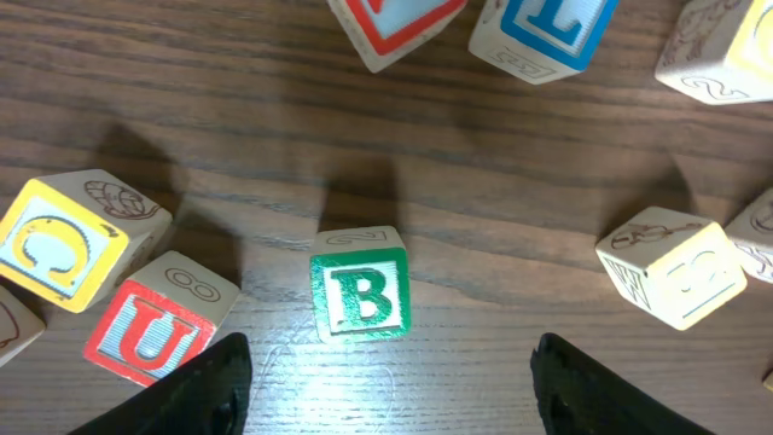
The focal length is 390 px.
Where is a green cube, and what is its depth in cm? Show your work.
Position in the image: (360, 283)
Edges: (355, 228), (365, 339)
Apparent size = √((365 − 355)² + (339 − 228)²) = 111 px
Actual size ≈ 3.7 cm
Distance = focal length × actual size / apparent size = 390 × 3.7 / 111 = 13.0 cm
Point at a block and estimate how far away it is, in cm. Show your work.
Position in the image: (667, 255)
Edges: (624, 297), (722, 231)
Apparent size = √((722 − 624)² + (297 − 231)²) = 118 px
Actual size ≈ 4.2 cm
Distance = focal length × actual size / apparent size = 390 × 4.2 / 118 = 13.9 cm
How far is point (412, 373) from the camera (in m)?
0.16
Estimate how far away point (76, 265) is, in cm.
11.0
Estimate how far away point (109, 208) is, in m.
0.12
